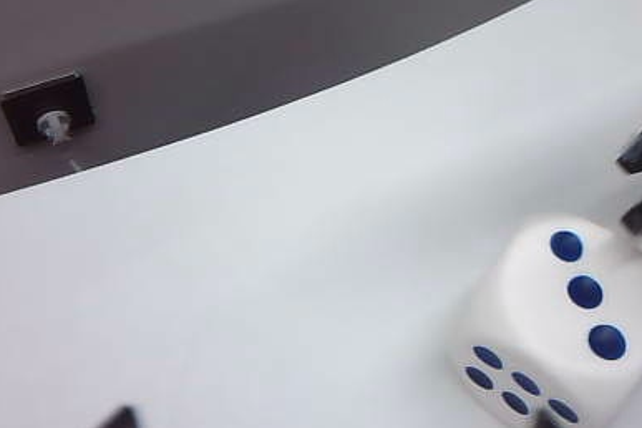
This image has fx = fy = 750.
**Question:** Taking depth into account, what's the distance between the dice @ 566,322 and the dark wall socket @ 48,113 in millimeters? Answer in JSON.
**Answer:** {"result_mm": 695}

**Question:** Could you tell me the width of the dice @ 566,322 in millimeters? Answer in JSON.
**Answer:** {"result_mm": 76}

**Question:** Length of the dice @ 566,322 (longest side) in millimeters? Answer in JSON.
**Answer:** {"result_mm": 113}

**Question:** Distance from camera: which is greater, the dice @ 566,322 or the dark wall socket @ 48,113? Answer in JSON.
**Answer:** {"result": "dark wall socket"}

